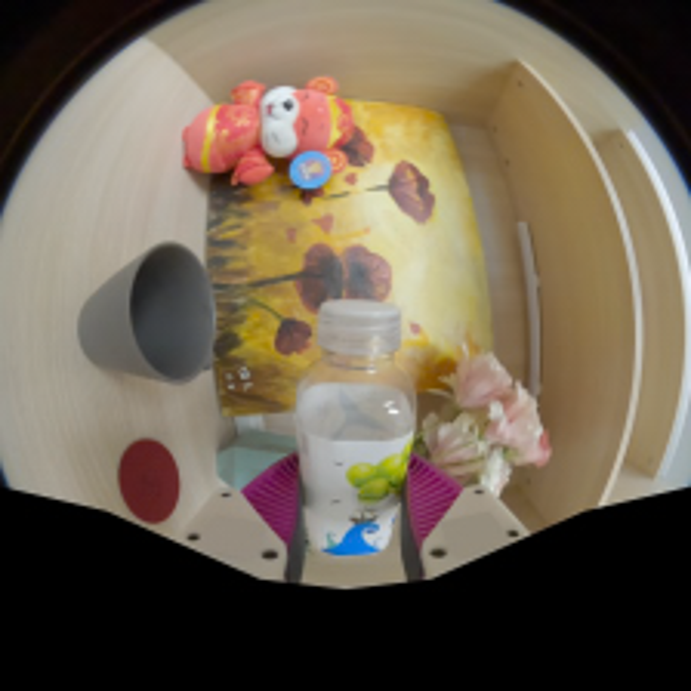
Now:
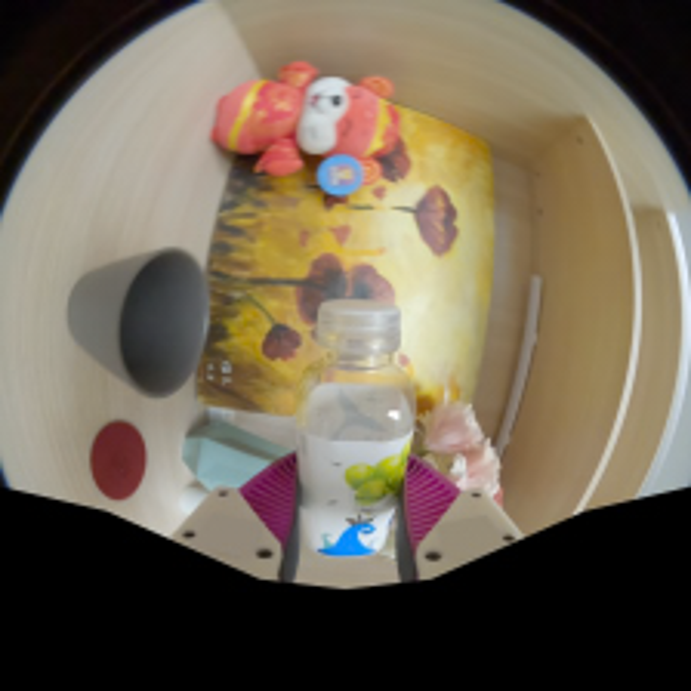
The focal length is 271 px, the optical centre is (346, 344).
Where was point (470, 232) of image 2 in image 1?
[446, 196]
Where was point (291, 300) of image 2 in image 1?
[293, 294]
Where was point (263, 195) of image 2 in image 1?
[245, 206]
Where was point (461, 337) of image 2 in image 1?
[465, 294]
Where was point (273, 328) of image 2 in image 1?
[281, 324]
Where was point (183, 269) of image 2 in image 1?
[181, 264]
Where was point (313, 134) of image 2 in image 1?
[275, 139]
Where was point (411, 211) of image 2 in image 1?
[385, 188]
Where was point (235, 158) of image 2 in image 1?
[211, 180]
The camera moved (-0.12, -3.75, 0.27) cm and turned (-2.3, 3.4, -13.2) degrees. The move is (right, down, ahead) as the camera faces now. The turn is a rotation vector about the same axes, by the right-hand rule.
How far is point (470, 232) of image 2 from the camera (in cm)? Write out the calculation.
Match in image 1: (446, 196)
Lens distortion: too large to triangulate
Depth by eye ≈ 34.6 cm
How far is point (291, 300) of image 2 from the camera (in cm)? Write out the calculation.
Match in image 1: (293, 294)
Lens distortion: small
Without the rotation = (293, 294) rotated by (2.3, -3.4, 13.2) degrees = (290, 269)
Disparity in y = 269 − 300 = -31 px
Pixels from centre = 269 − 344 = -75 px
Depth = (focal length × move down − pixels from centre × move ahead) ÷ disparity = (271 × (-3.75) − (-75) × 0.27) ÷ (-31) = (-1016.25 − (-20.25)) ÷ (-31) = -996 ÷ (-31) = 32.1 cm
